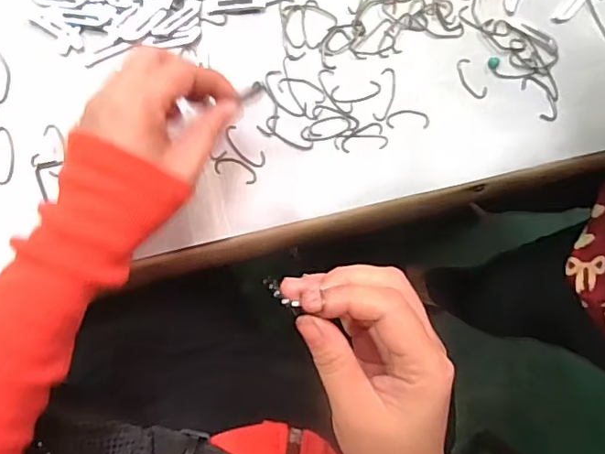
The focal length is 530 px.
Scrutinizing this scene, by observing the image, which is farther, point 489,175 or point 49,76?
point 489,175

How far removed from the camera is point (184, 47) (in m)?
0.362

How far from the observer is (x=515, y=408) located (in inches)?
49.27

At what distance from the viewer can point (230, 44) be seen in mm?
370

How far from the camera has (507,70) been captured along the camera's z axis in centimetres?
40.6

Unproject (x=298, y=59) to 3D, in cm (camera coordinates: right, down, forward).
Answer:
(-0.3, -12.2, 37.9)

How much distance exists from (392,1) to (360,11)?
2.6cm

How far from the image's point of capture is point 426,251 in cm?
125.6

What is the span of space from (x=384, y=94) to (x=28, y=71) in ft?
0.821

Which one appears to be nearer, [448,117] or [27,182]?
[27,182]

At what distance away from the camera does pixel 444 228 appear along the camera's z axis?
123.0 cm

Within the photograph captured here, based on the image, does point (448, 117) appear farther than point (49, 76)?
Yes

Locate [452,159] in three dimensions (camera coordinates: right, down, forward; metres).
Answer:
(0.109, -0.050, 0.394)

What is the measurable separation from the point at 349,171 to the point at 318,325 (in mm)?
151

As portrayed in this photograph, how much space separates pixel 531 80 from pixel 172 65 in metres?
0.276

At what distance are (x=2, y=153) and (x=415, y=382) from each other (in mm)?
295

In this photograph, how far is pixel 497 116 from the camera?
1.322ft

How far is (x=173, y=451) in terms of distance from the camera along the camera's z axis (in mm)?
323

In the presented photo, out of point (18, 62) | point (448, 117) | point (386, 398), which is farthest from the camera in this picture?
point (448, 117)

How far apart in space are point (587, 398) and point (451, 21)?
3.566 feet

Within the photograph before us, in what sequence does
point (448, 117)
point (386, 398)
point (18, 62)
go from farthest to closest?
point (448, 117)
point (18, 62)
point (386, 398)

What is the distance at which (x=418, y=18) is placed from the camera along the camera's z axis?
394mm

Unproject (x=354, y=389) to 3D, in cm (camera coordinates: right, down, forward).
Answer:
(2.5, 7.8, 26.5)
